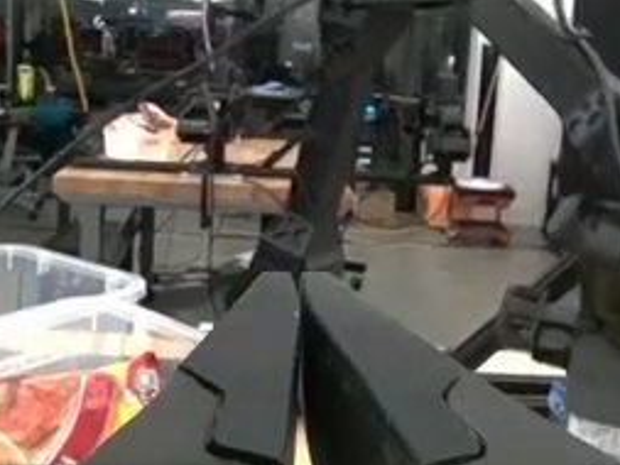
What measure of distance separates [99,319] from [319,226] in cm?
24.5

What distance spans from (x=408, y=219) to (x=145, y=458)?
5.156 metres

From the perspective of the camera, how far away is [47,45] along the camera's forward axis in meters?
4.458

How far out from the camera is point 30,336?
0.499m

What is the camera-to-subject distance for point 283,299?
95 mm

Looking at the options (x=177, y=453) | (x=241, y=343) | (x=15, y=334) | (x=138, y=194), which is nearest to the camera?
(x=177, y=453)

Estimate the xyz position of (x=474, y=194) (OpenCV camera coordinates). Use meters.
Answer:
(1.004, -0.244, 5.071)

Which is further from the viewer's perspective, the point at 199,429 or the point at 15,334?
the point at 15,334

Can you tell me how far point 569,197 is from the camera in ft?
1.912

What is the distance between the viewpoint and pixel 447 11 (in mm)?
644

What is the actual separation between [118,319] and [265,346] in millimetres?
479

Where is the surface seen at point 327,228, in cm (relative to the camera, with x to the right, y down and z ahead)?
(1.3, -0.4, 72.2)

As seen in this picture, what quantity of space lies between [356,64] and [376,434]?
0.612 meters

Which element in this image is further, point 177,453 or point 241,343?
point 241,343

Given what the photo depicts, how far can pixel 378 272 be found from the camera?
4277 millimetres

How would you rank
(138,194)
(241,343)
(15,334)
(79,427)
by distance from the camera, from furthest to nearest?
(138,194) > (15,334) > (79,427) > (241,343)

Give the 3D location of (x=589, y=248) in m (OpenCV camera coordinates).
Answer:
(0.186, 0.010, 0.559)

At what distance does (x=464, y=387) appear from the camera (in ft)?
0.243

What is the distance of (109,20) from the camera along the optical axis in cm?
449.6

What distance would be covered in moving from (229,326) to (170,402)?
18mm

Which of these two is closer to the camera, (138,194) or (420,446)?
(420,446)

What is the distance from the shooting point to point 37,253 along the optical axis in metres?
0.667

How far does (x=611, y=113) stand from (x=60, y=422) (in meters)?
0.401
